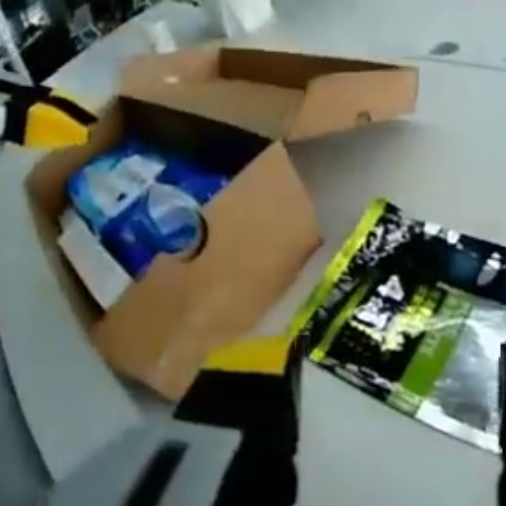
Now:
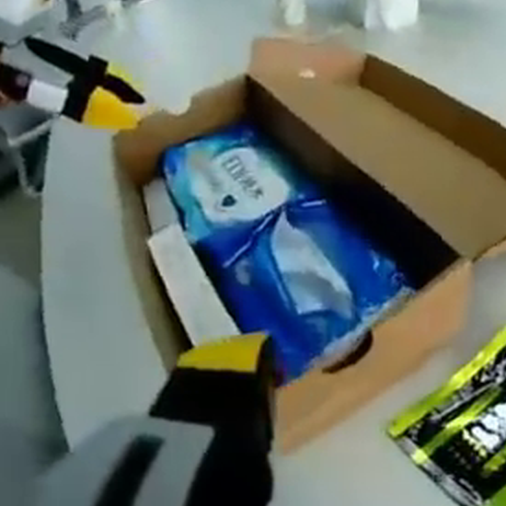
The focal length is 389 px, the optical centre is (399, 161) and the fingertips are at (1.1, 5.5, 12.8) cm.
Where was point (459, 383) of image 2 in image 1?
[335, 275]
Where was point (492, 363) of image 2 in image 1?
[363, 249]
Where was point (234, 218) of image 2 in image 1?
[126, 205]
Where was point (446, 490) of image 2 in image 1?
[350, 381]
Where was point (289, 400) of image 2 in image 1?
[145, 294]
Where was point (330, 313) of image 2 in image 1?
[186, 227]
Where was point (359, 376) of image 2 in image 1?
[220, 273]
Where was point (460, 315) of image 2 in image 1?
[309, 206]
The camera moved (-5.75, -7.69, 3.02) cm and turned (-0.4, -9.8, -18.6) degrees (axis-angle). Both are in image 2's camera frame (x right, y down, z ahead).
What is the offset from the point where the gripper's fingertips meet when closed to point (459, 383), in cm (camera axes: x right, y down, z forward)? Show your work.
In image 1: (335, 275)
Lens distortion: too large to triangulate
Depth by eye ≈ 21.0 cm
Right of the camera ≈ 3.7 cm
Down from the camera ≈ 13.7 cm
From the fingertips = (right, down, depth) - fingertips = (3.7, 13.7, 21.0) - (1.1, 5.5, 12.8) = (2.6, 8.2, 8.2) cm
Between the fingers? no
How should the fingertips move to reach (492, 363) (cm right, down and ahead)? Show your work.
In image 1: (363, 249)
Lens distortion: too large to triangulate
Depth by eye ≈ 21.8 cm
Right of the camera ≈ 5.9 cm
Down from the camera ≈ 12.8 cm
From the fingertips = (right, down, depth) - fingertips = (5.9, 12.8, 21.8) - (1.1, 5.5, 12.8) = (4.8, 7.3, 9.0) cm
Between the fingers? no
